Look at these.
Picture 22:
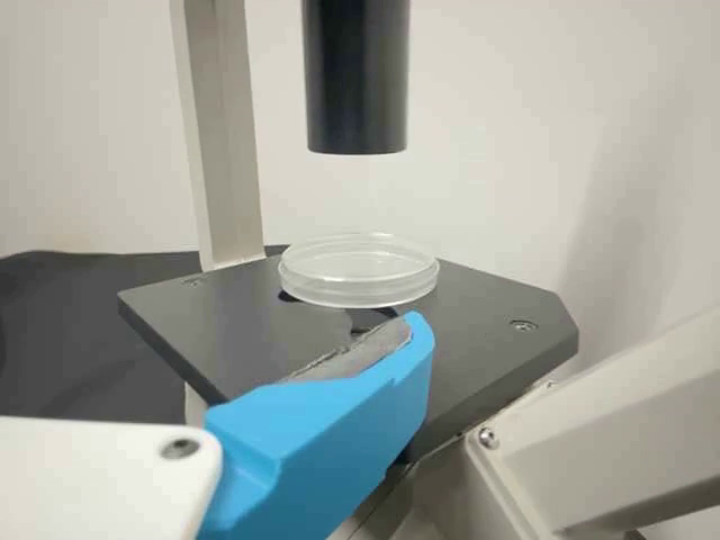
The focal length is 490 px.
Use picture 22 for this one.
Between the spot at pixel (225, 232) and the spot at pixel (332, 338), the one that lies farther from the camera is the spot at pixel (225, 232).
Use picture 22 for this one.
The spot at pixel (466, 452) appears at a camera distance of 16 cm.
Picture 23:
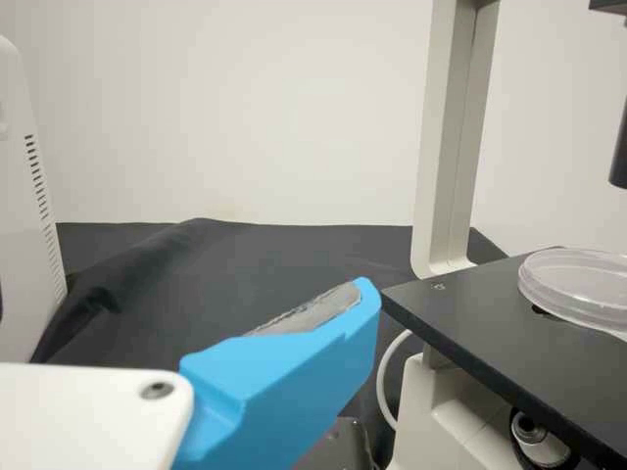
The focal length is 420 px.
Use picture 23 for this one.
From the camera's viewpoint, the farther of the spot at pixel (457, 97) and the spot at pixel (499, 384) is the spot at pixel (457, 97).
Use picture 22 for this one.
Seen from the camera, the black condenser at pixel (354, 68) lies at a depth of 20 cm.
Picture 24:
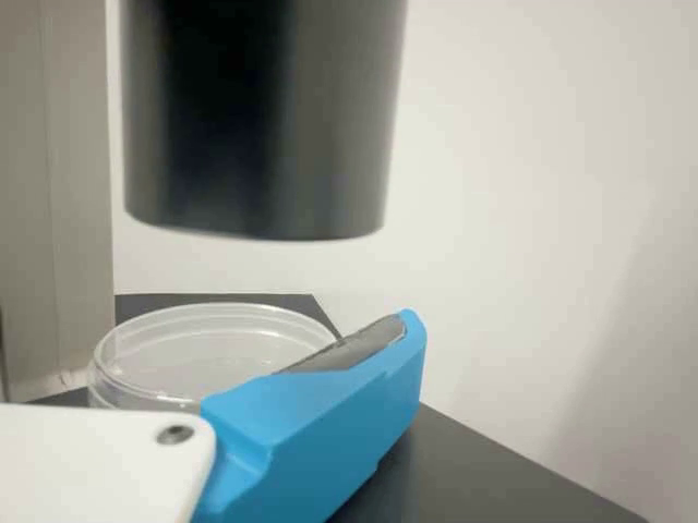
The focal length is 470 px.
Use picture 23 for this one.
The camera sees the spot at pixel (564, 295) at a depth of 23 cm.
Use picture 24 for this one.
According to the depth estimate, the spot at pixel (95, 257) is 18 cm from the camera.
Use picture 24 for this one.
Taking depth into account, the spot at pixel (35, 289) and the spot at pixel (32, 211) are 3 cm apart.
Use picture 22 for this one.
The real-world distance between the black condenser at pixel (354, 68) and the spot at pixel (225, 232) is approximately 16 cm.
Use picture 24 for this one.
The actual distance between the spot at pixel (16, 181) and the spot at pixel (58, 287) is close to 4 cm.
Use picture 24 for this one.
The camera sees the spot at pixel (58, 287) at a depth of 17 cm.
